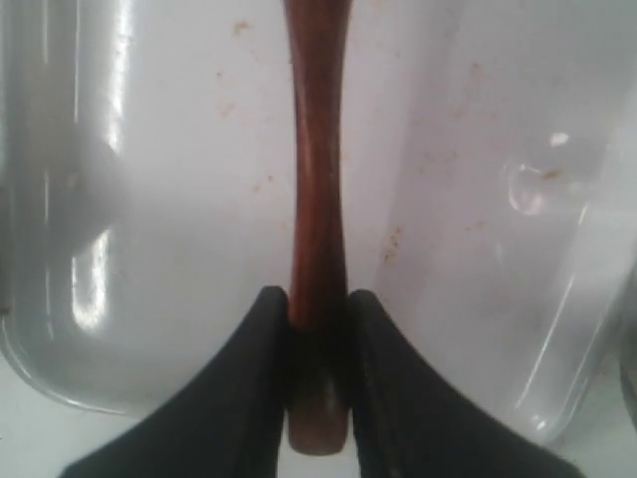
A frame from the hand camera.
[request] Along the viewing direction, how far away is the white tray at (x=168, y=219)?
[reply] 154 mm
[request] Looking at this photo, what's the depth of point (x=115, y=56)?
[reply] 142 mm
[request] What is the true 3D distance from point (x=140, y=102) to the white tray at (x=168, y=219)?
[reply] 36 mm
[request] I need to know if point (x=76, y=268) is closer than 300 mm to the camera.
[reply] yes
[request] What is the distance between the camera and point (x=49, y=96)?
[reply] 143 mm
